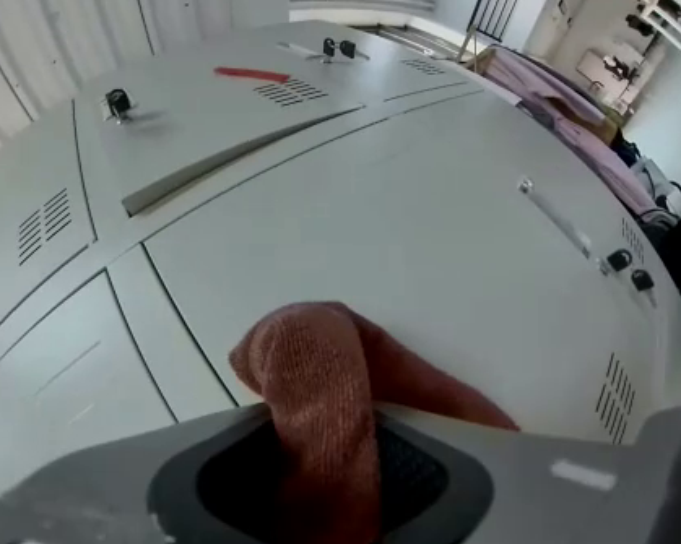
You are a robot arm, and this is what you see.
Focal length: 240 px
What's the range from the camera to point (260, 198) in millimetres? 165 mm
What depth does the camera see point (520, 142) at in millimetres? 282 mm
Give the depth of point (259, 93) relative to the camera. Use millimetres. 232 mm
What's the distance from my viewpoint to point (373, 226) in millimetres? 168 mm
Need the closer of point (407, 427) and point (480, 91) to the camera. point (407, 427)
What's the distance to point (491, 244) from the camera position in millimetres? 180 mm
